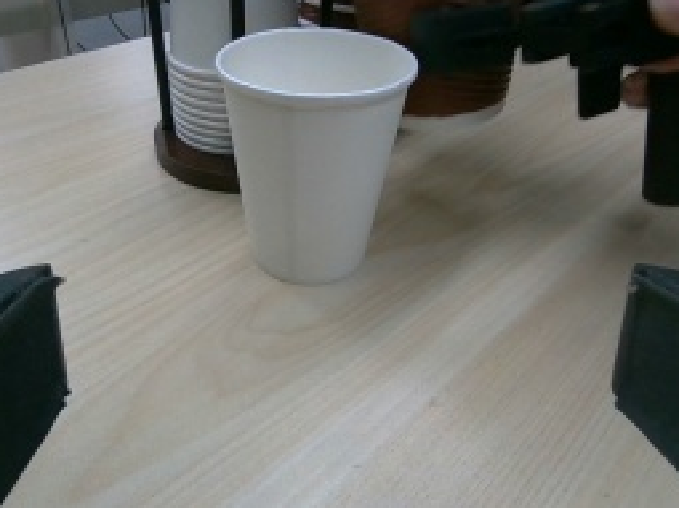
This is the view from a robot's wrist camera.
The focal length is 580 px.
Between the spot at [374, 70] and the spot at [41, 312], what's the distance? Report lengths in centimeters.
It's about 19.1 cm.
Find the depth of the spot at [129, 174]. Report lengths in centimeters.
About 31.2 cm.
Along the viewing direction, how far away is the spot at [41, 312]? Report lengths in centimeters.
Approximately 7.7 cm.
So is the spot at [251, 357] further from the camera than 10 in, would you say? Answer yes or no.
no
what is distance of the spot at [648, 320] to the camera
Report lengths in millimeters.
Depth: 84 mm.
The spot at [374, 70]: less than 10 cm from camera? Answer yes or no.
no
